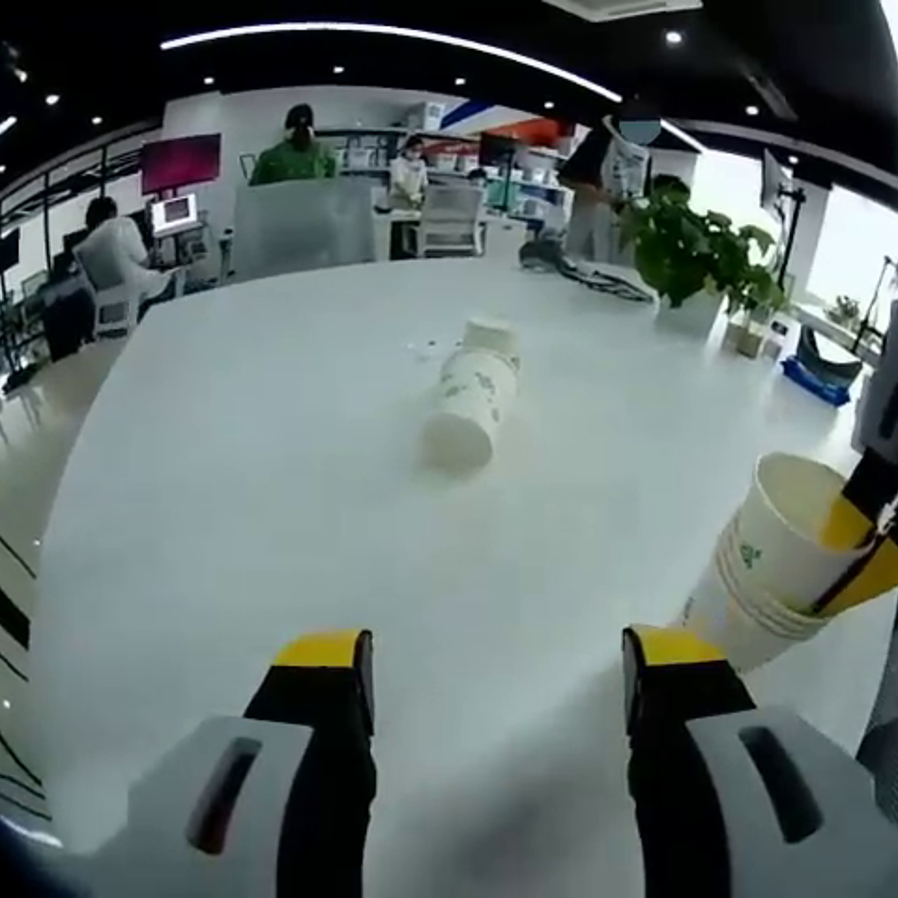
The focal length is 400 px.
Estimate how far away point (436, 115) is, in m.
3.79
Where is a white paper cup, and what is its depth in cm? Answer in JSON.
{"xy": [476, 391], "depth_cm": 29.5}
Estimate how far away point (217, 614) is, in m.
0.18
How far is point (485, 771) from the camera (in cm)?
13.8
